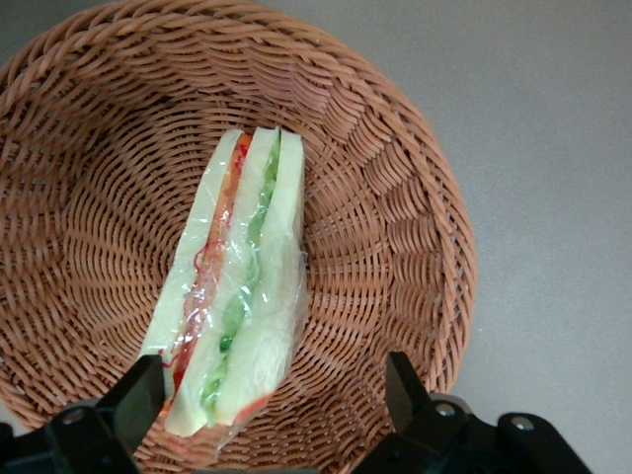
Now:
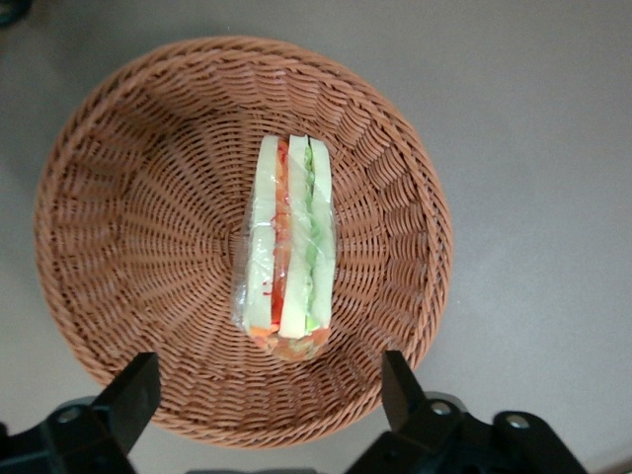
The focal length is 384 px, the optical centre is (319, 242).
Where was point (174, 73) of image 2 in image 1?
[101, 49]
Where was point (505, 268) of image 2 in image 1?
[539, 288]
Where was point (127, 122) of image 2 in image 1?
[52, 116]
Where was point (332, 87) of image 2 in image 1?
[311, 62]
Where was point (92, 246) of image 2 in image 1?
[25, 271]
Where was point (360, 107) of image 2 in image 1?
[350, 88]
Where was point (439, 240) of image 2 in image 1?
[458, 264]
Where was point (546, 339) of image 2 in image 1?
[590, 374]
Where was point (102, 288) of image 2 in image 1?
[42, 321]
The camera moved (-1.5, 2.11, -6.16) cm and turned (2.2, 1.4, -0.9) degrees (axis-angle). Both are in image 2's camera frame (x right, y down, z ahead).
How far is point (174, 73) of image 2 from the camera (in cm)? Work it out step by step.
Same point in image 1: (101, 49)
Lens distortion: small
Corrected for the turn = (101, 49) rotated by (-2.2, -1.4, 0.9) degrees = (96, 61)
Parallax in x = 96 - 174 = -78 px
Pixels from centre = 96 - 319 = -223 px
Depth = (focal length * move right - pixels from centre * move ahead) / parallax = (384 * (-1.5) - (-223) * (-6.16)) / (-78) = (-576 - 1373.68) / (-78) = -1949.68 / (-78) = 25.0 cm
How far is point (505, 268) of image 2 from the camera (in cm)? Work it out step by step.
Same point in image 1: (539, 288)
Lens distortion: small
Corrected for the turn = (539, 288) rotated by (-2.2, -1.4, 0.9) degrees = (527, 306)
Parallax in y = 306 - 268 = 38 px
Pixels from centre = 306 - 242 = 64 px
Depth = (focal length * move down - pixels from centre * move ahead) / parallax = (384 * 2.11 - 64 * (-6.16)) / 38 = (810.24 - (-394.24)) / 38 = 1204.48 / 38 = 31.7 cm
